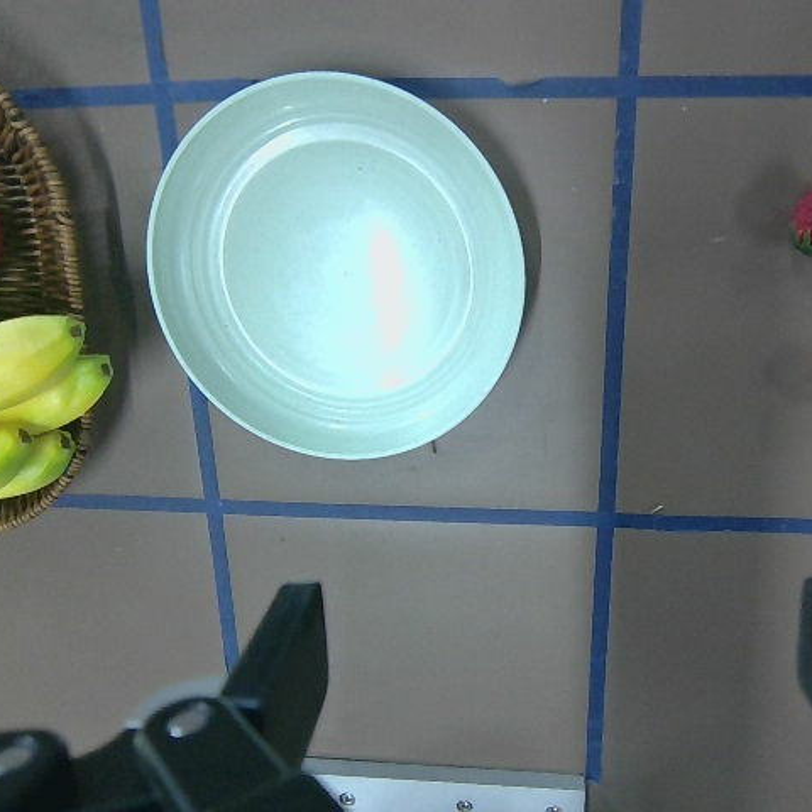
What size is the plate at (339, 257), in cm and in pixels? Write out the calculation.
Real size ≈ 19.5 cm
Opposite edges: (335, 73), (335, 457)
Apparent size = 457 − 73 = 384 px
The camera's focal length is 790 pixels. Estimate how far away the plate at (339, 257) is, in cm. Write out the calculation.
Depth = focal length × real size / apparent size = 790 × 19.5 / 384 = 40.1 cm
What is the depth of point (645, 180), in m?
0.399
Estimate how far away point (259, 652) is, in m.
0.117
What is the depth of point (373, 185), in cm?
40.4
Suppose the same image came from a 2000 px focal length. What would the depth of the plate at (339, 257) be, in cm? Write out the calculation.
Depth = focal length × real size / apparent size = 2000 × 19.5 / 384 = 101.6 cm
